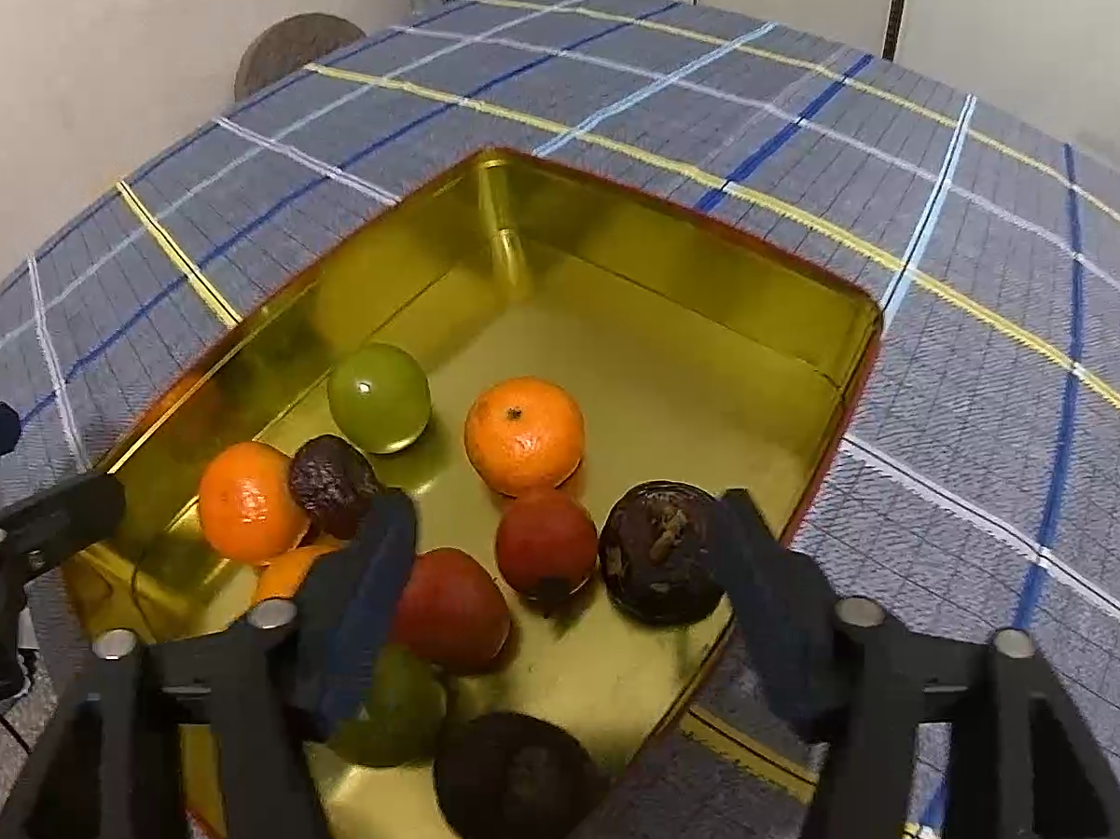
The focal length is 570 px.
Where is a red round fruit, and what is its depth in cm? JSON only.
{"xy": [454, 621], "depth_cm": 13.4}
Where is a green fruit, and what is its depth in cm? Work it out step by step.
Pixel: (377, 389)
Edge pixels: (351, 354), (410, 443)
Size in pixels = √((410 − 351)² + (443 − 354)²) = 107 px
True size ≈ 3.5 cm
Depth = focal length × true size ÷ size in pixels = 570 × 3.5 ÷ 107 = 18.6 cm
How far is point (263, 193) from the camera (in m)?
0.326
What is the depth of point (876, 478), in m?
0.175
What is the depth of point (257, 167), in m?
0.350
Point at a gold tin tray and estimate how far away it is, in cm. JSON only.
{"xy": [713, 360], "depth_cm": 21.2}
